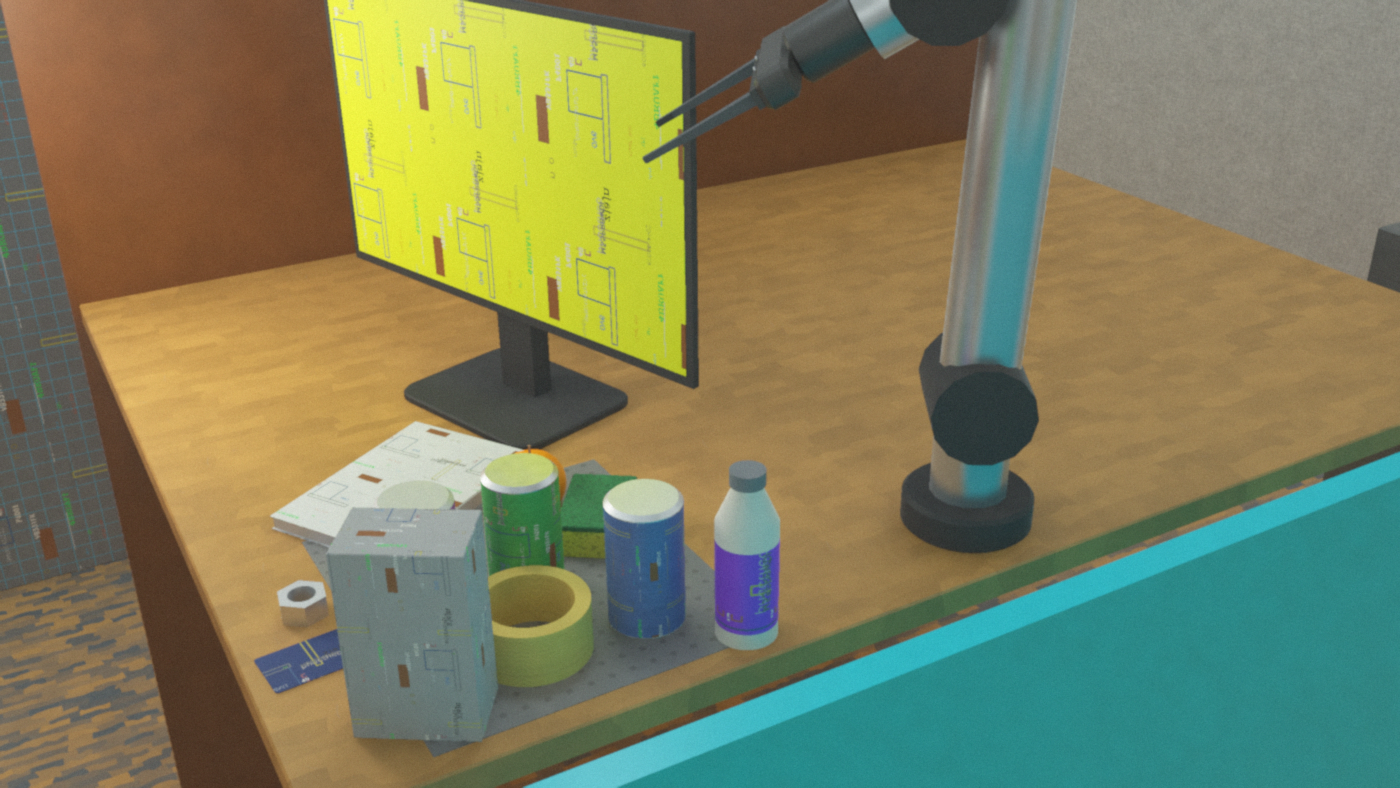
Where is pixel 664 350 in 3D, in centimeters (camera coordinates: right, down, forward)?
(-3.5, -4.3, 135.1)

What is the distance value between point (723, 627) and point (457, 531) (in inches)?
10.22

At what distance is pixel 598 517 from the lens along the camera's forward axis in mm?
1264

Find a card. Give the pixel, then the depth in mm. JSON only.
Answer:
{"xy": [301, 662], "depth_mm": 1129}

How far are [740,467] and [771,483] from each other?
29.4cm

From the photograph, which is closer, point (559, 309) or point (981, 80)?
point (981, 80)

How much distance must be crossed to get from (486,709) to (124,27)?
1.11m

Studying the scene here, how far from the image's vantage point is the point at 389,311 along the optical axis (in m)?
1.79

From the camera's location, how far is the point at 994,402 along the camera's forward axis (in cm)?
120.6

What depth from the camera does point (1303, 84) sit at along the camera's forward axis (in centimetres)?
393.7

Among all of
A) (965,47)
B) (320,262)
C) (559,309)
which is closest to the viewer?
(559,309)

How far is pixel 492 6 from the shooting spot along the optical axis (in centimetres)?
135.1

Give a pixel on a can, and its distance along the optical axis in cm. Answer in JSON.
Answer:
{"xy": [645, 558], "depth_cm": 111.2}

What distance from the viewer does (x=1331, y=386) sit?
1572mm

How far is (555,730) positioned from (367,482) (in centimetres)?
41.7

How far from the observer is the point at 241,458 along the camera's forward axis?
4.732 feet

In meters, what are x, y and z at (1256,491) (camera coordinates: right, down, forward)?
(0.566, 0.099, 1.400)

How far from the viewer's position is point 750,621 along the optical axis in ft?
3.70

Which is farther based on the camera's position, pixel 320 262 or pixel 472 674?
pixel 320 262
